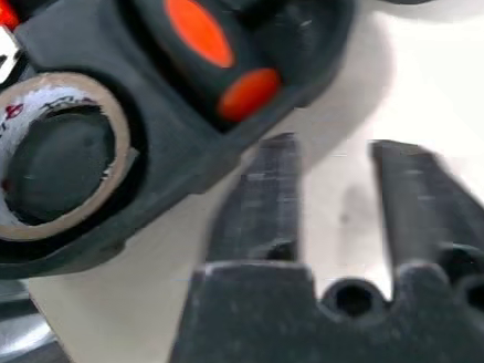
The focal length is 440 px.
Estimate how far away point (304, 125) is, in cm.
14.6
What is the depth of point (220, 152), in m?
0.117
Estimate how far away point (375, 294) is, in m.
0.062
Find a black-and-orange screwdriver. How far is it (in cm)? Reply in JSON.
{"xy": [202, 39], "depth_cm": 13.2}
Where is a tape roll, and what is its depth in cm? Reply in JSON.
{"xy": [48, 94], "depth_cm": 13.4}
